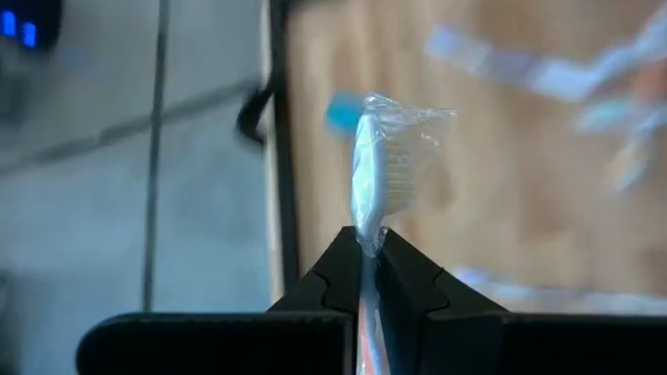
Prompt: Camera-wise, point (x=26, y=58) or point (x=249, y=72), which is closer?
1: point (x=249, y=72) 2: point (x=26, y=58)
Response: 1: point (x=249, y=72)

Prompt: Give me the range from the camera to point (x=465, y=106).
1: 1.2 feet 2: 0.8 feet 3: 0.4 feet 4: 0.5 feet
Response: 1: 1.2 feet

Prompt: I want to know how far point (x=521, y=84) is from the camera.
1: 0.6 feet 2: 1.1 feet 3: 2.1 feet 4: 4.0 feet
Response: 2: 1.1 feet

